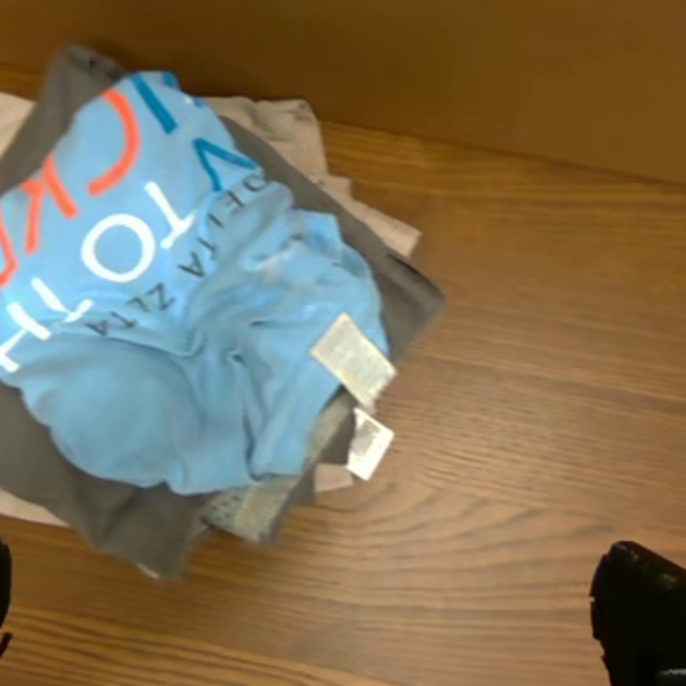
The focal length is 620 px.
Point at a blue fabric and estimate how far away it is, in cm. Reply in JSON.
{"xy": [143, 292], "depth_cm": 33.5}
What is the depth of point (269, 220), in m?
0.327
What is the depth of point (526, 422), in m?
0.423
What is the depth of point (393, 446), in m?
0.419
